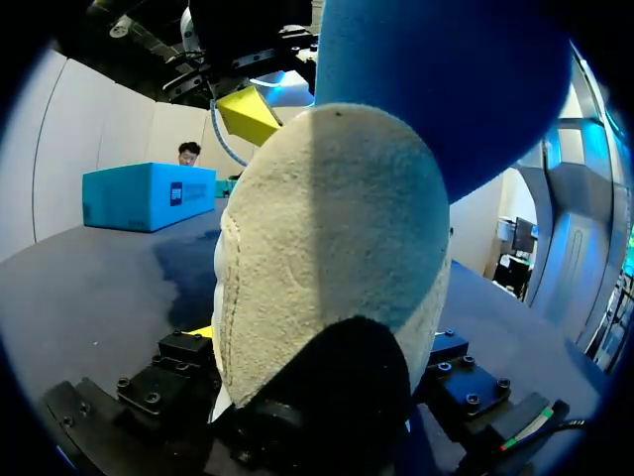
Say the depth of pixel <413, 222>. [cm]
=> ~4.6 cm.
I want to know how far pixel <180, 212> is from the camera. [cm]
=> ~44.3 cm.
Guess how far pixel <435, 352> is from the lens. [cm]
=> ~6.2 cm.
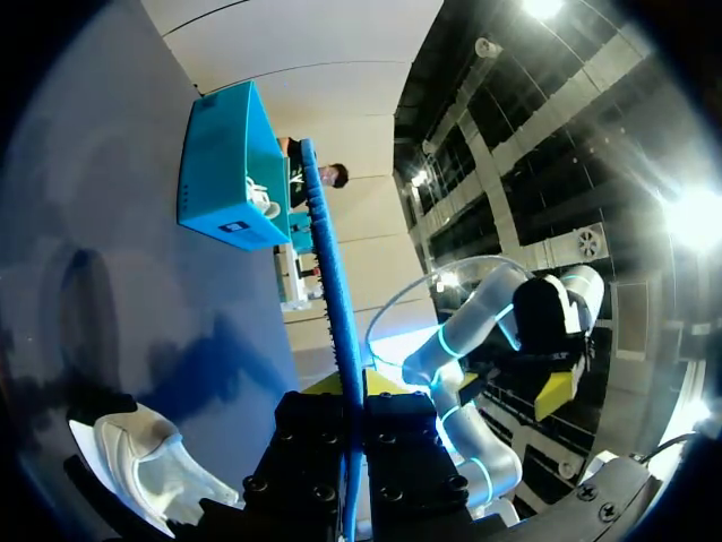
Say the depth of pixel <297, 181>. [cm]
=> ~178.3 cm.
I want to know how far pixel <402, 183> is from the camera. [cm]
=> ~642.2 cm.
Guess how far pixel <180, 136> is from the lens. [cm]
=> ~30.0 cm.
